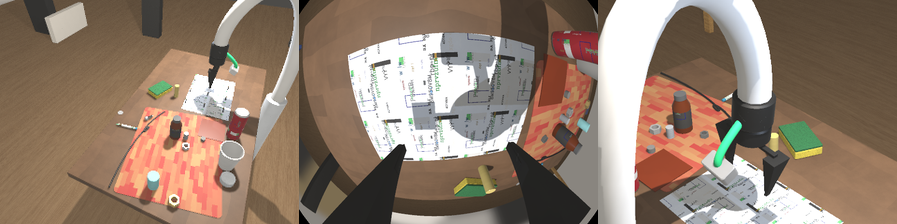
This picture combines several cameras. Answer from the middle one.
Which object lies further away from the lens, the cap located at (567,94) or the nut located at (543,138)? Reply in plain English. That's the nut.
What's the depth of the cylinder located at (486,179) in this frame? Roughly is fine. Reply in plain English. Depth: 188 mm.
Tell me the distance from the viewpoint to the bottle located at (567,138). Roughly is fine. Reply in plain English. Around 159 mm.
